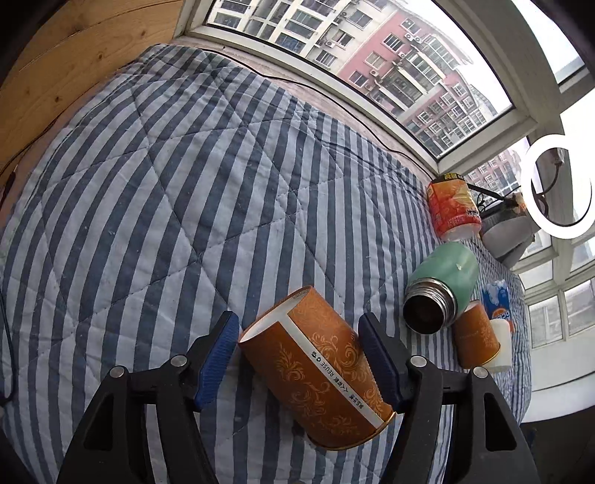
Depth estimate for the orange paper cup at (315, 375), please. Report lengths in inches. The depth is 3.7in.
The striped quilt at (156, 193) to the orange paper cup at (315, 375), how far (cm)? Just about 14.9cm.
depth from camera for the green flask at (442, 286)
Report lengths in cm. Maybe 18.9cm.
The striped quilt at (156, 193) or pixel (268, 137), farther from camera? Farther: pixel (268, 137)
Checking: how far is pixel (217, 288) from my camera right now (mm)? The camera is 136mm from pixel (217, 288).
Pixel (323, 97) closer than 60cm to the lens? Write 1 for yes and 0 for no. 1
